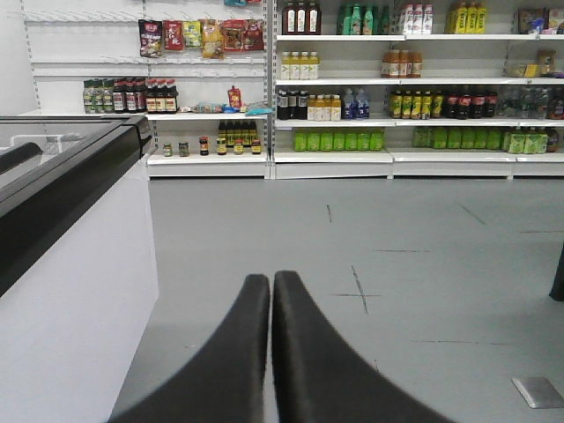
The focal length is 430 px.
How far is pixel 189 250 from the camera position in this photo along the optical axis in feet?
7.042

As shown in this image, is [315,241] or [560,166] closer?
[315,241]

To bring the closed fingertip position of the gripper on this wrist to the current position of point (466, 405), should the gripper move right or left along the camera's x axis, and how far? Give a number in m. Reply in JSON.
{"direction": "right", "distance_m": 0.558}

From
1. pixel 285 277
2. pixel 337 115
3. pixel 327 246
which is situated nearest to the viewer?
pixel 285 277

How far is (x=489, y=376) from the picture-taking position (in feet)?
4.470

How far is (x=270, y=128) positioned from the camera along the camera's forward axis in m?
3.417

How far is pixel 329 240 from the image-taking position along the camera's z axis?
225.7 centimetres

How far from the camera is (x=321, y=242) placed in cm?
223.4

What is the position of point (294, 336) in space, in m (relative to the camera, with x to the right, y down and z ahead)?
(0.005, 0.028, 0.086)

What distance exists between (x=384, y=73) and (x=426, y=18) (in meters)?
0.444

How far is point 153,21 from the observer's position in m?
3.129

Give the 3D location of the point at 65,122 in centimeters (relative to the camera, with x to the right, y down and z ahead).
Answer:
(-45.9, -16.0, 97.8)

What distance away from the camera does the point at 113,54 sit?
3.268 metres

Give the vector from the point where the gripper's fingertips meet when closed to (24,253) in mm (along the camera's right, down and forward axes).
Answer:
(-286, 39, 387)

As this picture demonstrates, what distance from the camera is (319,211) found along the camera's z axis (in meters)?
2.625

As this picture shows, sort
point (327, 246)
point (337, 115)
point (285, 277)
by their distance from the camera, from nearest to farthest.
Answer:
point (285, 277), point (327, 246), point (337, 115)

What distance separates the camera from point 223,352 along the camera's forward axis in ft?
0.260

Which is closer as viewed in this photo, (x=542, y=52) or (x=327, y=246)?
(x=327, y=246)

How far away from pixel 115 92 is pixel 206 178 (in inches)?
34.79

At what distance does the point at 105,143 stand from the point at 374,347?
112.3 cm

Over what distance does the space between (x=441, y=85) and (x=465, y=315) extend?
2197mm

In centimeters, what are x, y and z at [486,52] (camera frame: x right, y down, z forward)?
(160.5, -105.8, 328.1)

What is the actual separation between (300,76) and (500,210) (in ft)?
5.106

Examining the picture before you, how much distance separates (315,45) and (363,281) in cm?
201.9

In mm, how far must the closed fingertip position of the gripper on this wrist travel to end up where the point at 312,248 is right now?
2073

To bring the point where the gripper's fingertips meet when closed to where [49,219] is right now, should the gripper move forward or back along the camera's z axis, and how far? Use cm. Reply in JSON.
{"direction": "forward", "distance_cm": 45.1}
